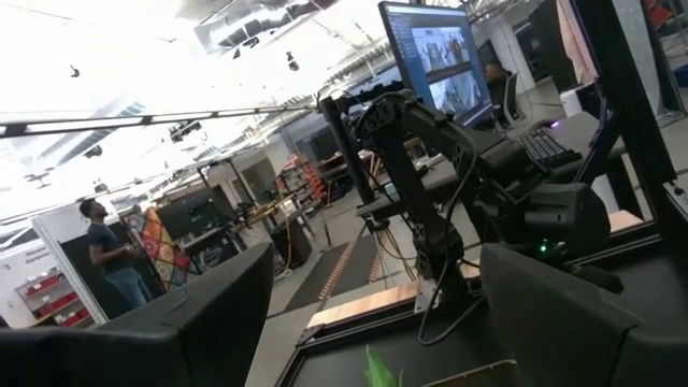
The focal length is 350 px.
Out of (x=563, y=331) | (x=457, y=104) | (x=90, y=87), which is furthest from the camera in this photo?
(x=90, y=87)

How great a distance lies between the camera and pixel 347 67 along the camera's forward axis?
463.5cm

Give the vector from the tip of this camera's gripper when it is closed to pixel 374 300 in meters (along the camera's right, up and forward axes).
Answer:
(0.055, -0.228, 0.717)

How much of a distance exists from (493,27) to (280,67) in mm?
2849

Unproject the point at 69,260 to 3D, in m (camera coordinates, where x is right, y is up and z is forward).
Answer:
(-3.034, -0.700, 3.759)

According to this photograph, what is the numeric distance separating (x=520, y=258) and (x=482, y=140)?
0.38m

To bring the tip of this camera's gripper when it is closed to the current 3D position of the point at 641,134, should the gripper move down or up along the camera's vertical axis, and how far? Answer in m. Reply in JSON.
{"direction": "up", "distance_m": 0.107}

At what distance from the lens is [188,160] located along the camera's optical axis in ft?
15.73

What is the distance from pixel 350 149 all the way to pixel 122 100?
3.36 m

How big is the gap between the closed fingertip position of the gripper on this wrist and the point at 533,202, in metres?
0.36

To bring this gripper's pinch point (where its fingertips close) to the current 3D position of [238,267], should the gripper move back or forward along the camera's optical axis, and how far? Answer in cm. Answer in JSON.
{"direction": "back", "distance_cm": 2.5}

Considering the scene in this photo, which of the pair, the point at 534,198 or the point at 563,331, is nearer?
the point at 563,331

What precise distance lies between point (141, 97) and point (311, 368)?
3.88m

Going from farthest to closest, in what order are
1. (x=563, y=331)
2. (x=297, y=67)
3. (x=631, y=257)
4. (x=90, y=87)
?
(x=297, y=67)
(x=90, y=87)
(x=631, y=257)
(x=563, y=331)

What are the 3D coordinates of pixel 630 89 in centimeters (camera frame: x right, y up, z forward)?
(39.8, 15.0, 48.3)

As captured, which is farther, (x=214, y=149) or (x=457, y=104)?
(x=214, y=149)

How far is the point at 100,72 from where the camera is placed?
3345mm

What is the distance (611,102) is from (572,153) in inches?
17.79

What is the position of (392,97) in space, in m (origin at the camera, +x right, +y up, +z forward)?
(0.072, 0.155, 0.544)

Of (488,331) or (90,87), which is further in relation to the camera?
(90,87)

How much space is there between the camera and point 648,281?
494mm

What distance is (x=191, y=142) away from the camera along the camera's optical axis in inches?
189.52

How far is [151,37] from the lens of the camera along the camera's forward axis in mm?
3514

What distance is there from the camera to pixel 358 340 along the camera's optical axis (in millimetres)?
716

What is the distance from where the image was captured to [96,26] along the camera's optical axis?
120.86 inches

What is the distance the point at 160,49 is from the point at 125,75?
0.46 m

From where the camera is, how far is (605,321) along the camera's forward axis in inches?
2.43
